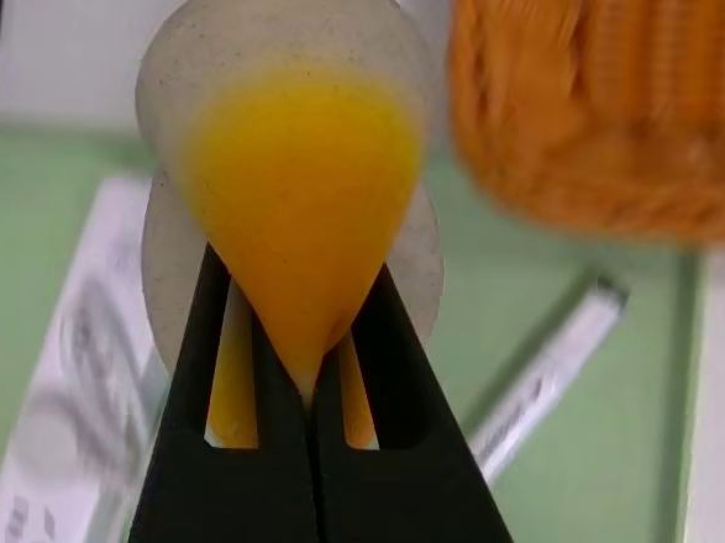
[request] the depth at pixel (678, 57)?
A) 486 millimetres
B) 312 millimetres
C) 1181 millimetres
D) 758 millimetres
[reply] B)
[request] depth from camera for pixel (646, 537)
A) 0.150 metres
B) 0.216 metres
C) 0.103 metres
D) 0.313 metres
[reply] D)
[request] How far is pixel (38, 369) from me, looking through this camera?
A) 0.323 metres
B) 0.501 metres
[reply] A)
